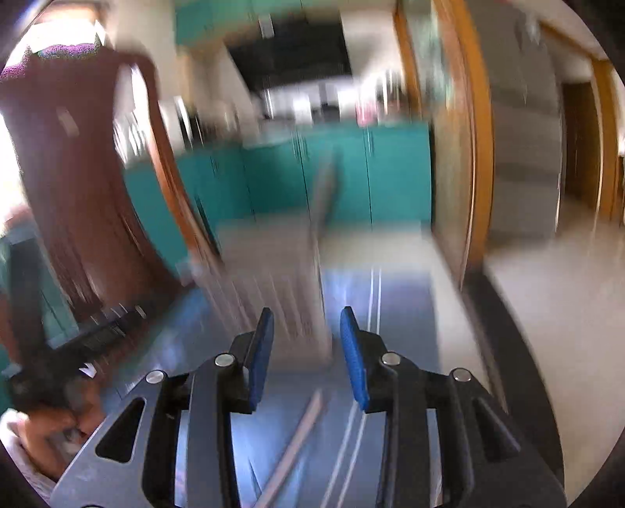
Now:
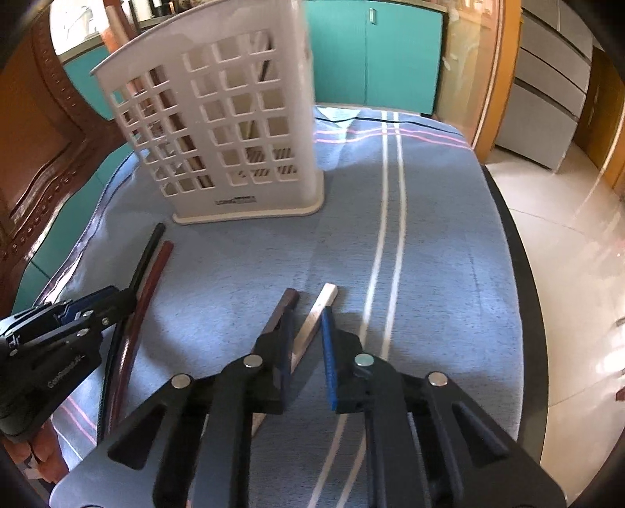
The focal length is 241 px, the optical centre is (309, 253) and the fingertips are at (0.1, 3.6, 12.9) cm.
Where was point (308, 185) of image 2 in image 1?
[322, 347]
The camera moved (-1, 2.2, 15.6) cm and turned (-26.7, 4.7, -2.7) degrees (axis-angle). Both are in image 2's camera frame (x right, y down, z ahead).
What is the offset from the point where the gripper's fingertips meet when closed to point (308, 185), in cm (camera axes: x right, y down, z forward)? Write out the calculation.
In image 1: (322, 347)
Lens distortion: too large to triangulate
Depth ≈ 16.2 cm
Right of the camera = (x − centre x) × depth ÷ focal length = (308 − 309) × 16.2 ÷ 241 = -0.1 cm
Down from the camera = (y − centre y) × depth ÷ focal length = (185 − 253) × 16.2 ÷ 241 = -4.6 cm
From the fingertips = (right, down, depth) − fingertips = (-0.1, -4.6, 16.2) − (0.1, 3.6, 12.9) = (-0.2, -8.2, 3.3) cm
Between the fingers? no
